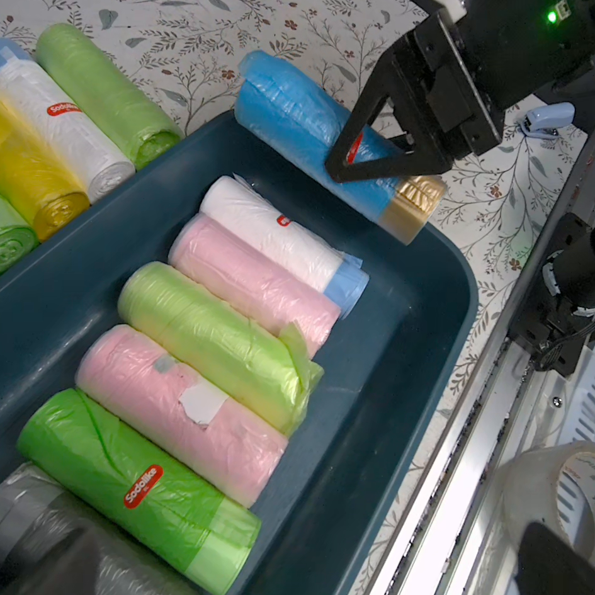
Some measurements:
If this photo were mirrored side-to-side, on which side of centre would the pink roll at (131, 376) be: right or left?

right

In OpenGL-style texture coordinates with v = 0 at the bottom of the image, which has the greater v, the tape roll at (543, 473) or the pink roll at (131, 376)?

the pink roll

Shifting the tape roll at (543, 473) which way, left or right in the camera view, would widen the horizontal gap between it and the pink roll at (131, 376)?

right

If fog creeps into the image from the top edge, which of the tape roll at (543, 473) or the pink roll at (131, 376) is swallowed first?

the pink roll

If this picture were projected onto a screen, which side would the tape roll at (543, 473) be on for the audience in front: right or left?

right

